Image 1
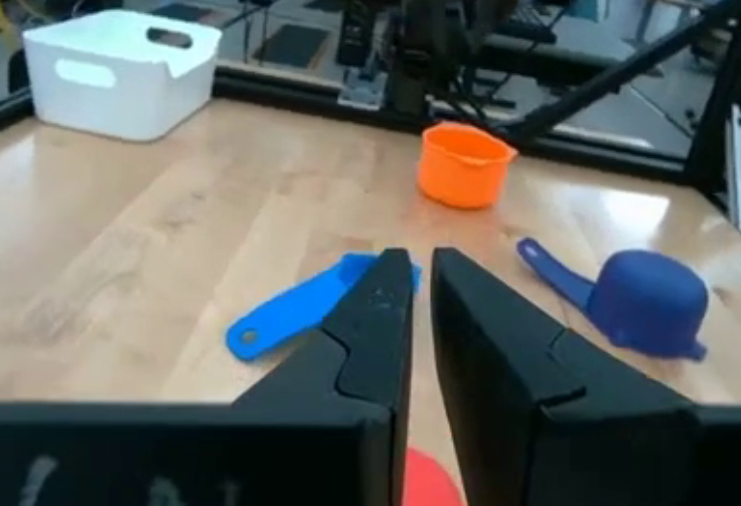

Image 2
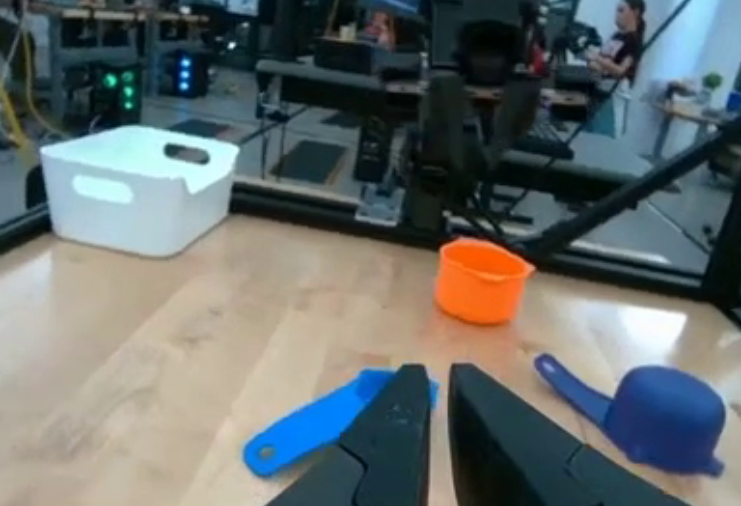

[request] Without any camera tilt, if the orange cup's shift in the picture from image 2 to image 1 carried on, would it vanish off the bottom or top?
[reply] Top.
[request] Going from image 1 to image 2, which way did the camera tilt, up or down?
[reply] Up.
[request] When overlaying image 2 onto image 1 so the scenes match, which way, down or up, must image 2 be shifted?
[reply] Up.
